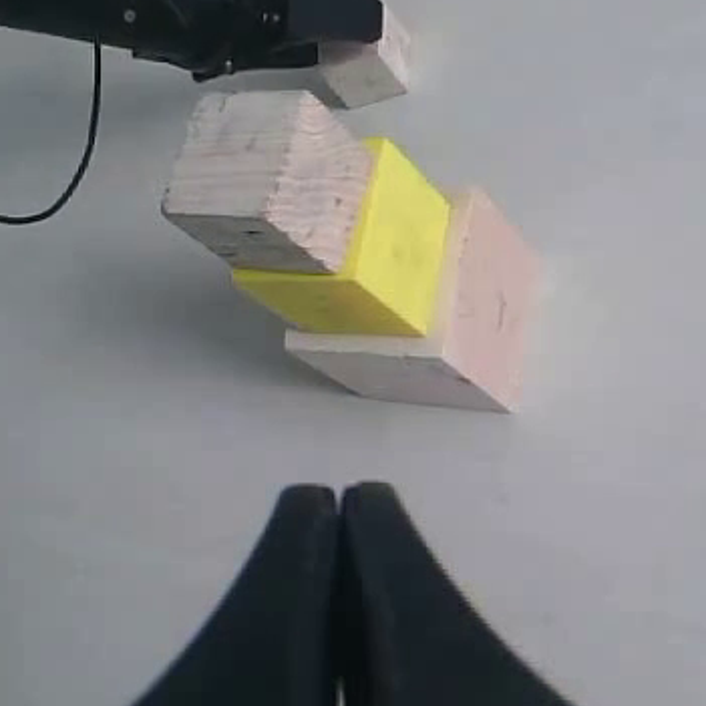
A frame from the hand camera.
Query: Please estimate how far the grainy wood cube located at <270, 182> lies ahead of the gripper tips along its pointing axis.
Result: around 21.7 cm
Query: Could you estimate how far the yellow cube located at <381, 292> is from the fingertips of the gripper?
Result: around 25.3 cm
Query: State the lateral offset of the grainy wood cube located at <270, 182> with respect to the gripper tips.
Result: left 1.8 cm
